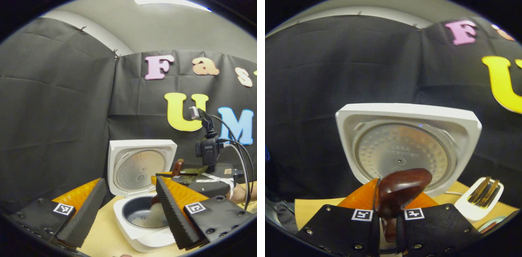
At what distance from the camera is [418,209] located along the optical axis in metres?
0.068

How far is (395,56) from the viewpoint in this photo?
626 millimetres

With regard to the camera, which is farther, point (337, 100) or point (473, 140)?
point (337, 100)

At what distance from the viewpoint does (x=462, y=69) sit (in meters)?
0.407

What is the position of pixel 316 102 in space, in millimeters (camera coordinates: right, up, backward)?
(-464, 186, -563)

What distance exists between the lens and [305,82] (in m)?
0.483

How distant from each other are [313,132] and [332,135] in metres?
0.125

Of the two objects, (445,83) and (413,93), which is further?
(413,93)

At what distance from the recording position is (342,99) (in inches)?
25.99

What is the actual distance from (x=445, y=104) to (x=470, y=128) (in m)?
0.430

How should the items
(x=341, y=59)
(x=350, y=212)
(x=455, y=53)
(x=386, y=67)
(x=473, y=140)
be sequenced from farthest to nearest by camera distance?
(x=386, y=67)
(x=341, y=59)
(x=455, y=53)
(x=473, y=140)
(x=350, y=212)

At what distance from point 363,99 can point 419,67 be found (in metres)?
0.433

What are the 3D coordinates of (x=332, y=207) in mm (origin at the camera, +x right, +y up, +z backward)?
(-47, -71, -61)

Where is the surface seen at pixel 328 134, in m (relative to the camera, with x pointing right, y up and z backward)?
(-0.414, -0.044, -0.648)

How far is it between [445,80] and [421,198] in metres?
0.565

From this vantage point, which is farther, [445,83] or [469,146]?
[445,83]

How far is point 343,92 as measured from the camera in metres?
0.650

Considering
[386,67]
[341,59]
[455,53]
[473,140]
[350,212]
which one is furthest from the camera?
[386,67]

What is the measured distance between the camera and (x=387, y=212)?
0.063 metres

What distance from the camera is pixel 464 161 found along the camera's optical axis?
13.9 cm

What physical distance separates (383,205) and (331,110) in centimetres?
71.4

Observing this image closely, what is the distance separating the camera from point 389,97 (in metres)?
0.692

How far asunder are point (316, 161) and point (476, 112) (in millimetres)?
974
